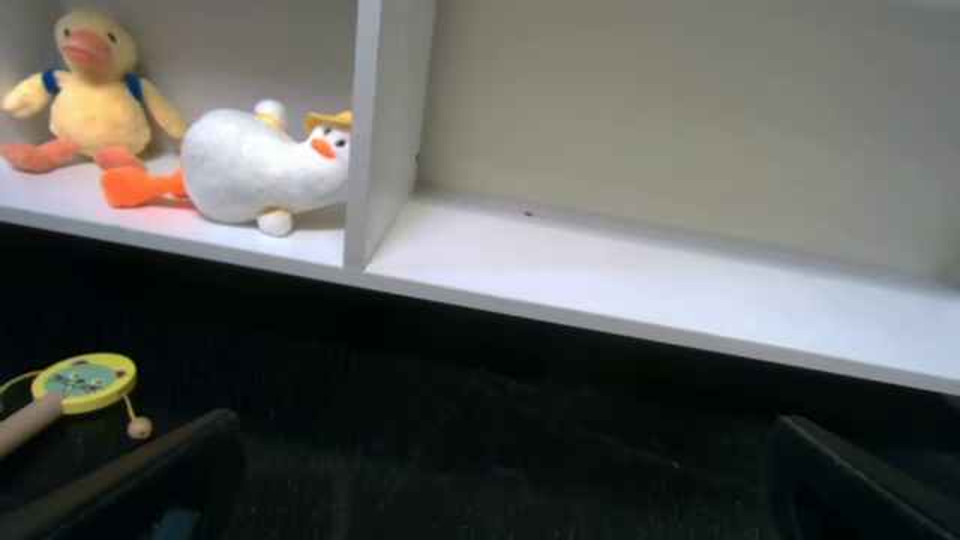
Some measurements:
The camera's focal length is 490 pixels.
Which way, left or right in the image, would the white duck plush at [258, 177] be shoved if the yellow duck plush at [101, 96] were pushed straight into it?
Right.
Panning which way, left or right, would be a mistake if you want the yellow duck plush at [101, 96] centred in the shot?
Right.
